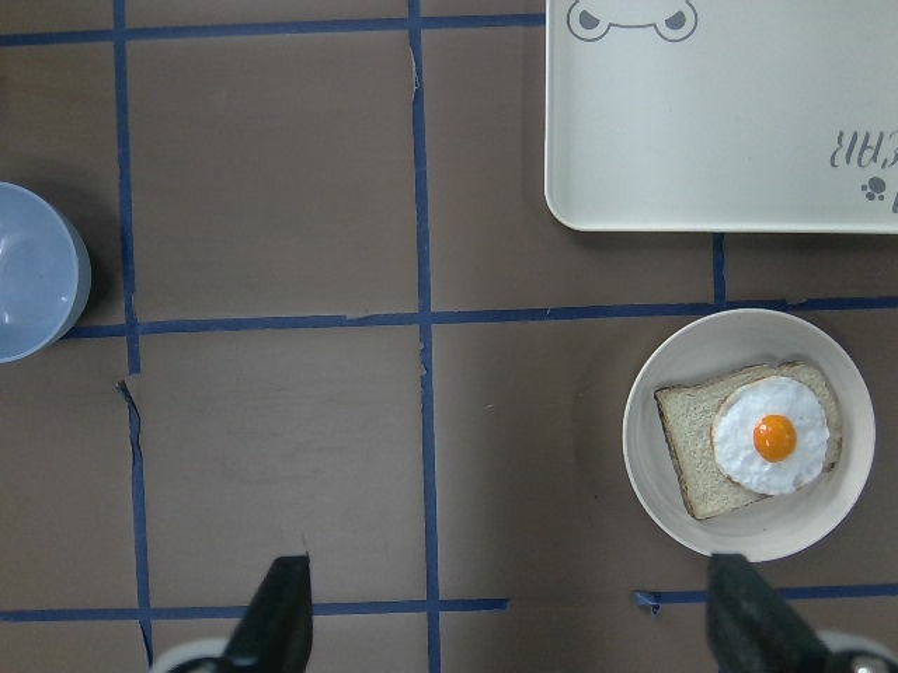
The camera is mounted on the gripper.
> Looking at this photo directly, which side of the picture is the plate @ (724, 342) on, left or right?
right
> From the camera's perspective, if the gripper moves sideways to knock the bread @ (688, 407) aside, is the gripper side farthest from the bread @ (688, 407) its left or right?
left
